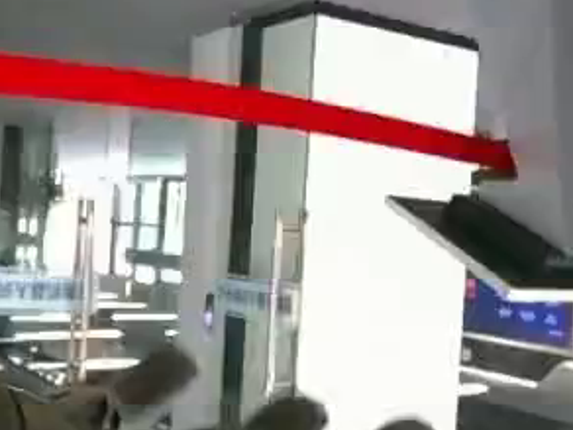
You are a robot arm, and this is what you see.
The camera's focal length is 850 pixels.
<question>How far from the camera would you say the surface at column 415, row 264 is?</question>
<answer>382 centimetres</answer>
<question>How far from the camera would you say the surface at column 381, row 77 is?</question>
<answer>362 centimetres</answer>
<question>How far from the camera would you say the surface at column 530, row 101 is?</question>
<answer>136 centimetres</answer>
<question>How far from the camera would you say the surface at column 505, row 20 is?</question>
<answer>142 centimetres</answer>
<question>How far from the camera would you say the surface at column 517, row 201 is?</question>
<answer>138 centimetres</answer>
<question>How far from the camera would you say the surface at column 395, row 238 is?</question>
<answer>372 centimetres</answer>
